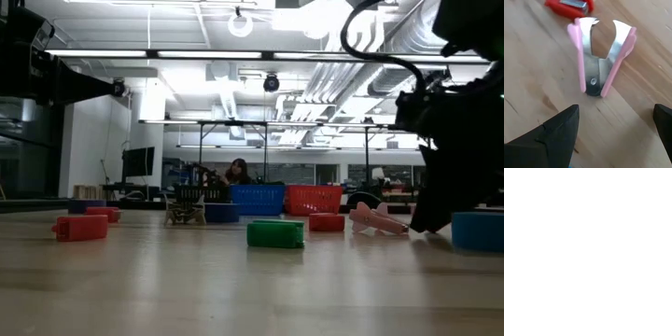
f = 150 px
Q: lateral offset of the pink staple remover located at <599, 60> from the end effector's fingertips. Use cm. left by 1.4
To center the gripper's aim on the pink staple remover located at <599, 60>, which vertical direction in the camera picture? up
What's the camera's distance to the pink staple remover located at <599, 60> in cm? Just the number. 11.5
